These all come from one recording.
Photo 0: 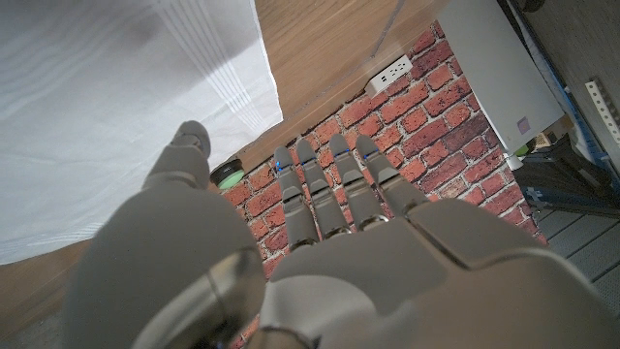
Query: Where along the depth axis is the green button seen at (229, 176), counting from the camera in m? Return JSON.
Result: {"answer_m": 0.520}
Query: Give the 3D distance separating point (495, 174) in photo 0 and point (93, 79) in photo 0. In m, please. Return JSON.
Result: {"answer_m": 1.059}
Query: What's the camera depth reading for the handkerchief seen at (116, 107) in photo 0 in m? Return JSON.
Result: {"answer_m": 0.174}
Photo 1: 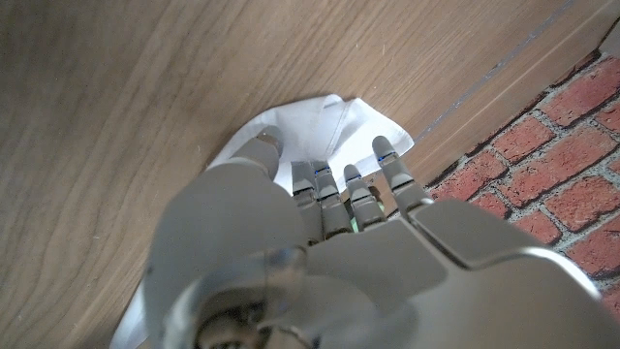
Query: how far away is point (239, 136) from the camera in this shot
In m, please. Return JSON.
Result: {"answer_m": 0.124}
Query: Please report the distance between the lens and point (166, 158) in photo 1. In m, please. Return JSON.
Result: {"answer_m": 0.114}
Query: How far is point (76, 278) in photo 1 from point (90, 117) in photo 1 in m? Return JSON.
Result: {"answer_m": 0.117}
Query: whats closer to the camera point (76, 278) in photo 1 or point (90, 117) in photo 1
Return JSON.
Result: {"answer": "point (90, 117) in photo 1"}
